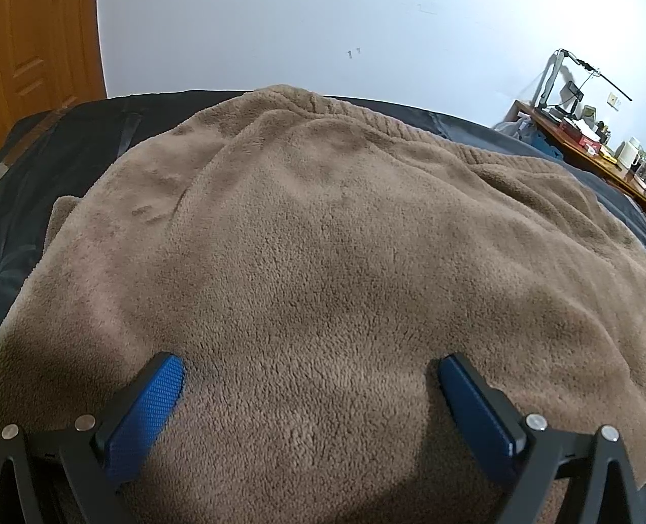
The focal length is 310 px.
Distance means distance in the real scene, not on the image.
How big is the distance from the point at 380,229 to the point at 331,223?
0.064ft

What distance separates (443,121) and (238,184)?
271 millimetres

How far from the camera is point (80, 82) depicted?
0.950 metres

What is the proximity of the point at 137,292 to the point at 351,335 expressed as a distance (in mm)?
79

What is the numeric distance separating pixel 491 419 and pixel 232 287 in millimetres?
93

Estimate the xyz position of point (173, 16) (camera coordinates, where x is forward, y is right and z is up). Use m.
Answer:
(0.985, -0.693, 1.171)

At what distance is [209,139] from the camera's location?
15.7 cm

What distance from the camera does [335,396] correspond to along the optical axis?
0.086 m

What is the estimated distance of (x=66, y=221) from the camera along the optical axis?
3.99 inches

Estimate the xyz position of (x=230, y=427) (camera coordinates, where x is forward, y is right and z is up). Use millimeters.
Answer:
(80, -27, -50)

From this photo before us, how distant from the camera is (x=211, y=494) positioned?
0.067 metres

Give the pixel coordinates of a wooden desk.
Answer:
(596,159)

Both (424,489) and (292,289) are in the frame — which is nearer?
(424,489)

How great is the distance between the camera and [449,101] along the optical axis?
4.364ft

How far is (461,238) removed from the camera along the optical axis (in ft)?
0.390

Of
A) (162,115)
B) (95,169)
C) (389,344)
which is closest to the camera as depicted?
(389,344)

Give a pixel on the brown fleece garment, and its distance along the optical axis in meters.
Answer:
(327, 275), 0.107 meters

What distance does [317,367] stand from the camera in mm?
90

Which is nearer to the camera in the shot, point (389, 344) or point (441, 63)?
point (389, 344)
